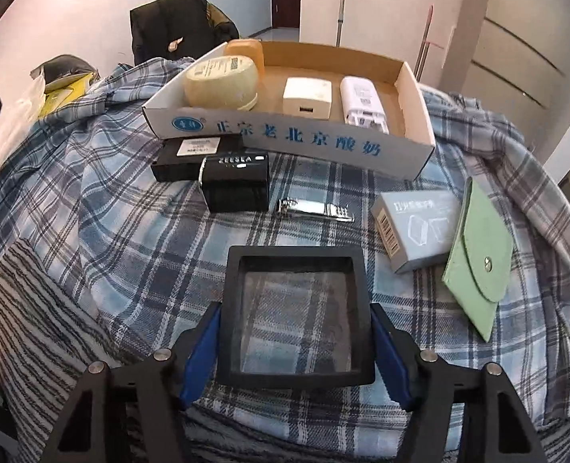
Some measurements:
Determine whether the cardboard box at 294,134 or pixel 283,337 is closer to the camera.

Pixel 283,337

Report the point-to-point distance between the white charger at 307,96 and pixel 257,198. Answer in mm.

118 mm

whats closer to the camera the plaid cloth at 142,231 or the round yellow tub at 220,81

The plaid cloth

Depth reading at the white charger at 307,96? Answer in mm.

198 mm

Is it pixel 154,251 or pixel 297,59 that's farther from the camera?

Pixel 297,59

